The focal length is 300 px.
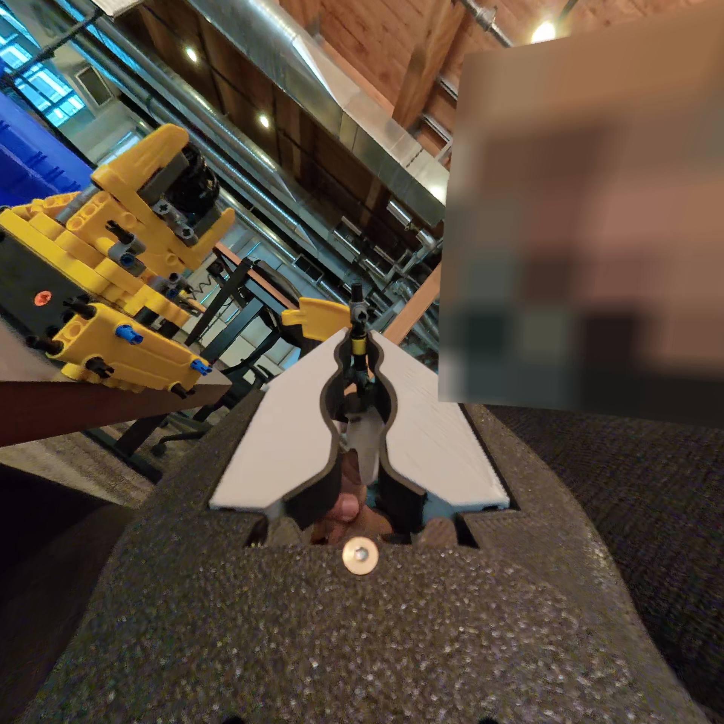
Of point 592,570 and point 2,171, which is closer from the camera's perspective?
point 592,570

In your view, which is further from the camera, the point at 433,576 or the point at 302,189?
the point at 302,189

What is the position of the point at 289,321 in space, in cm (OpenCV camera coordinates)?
(-4.6, -2.6, 19.4)

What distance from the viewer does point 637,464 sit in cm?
19.7

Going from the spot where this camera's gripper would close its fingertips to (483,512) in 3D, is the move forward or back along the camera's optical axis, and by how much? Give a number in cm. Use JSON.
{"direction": "back", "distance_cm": 9.0}

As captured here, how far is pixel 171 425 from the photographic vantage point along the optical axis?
2.08 m

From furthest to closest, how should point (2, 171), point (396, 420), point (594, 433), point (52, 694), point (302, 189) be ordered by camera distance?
point (302, 189) → point (2, 171) → point (594, 433) → point (396, 420) → point (52, 694)

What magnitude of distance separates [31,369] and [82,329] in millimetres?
25

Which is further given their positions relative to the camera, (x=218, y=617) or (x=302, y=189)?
(x=302, y=189)

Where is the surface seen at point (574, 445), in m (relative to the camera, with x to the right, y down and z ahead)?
(0.163, 0.064, 0.234)

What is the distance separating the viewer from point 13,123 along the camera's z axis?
378 mm

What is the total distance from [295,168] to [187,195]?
5246mm

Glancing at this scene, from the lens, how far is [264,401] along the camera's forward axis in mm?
91

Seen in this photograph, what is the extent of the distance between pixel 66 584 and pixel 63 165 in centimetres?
49.0

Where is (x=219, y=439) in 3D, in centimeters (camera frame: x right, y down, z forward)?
(-3.7, 2.0, 7.9)

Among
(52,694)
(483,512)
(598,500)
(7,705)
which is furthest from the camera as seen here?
(598,500)

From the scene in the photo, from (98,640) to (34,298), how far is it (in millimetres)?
142

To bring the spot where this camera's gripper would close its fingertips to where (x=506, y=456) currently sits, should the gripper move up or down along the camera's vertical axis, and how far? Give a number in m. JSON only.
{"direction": "down", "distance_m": 0.038}

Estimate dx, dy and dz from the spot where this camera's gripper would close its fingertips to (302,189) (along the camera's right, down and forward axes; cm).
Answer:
(-90.8, -264.4, 451.8)

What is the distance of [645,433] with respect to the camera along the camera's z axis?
0.21m

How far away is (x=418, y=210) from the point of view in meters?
2.71

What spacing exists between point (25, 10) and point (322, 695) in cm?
851.3

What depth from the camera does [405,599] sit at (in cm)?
4.7

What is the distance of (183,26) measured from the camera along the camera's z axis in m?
3.61

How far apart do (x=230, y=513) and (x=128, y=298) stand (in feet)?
0.46

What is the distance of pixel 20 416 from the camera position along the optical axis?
111 millimetres

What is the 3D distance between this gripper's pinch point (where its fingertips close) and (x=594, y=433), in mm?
206
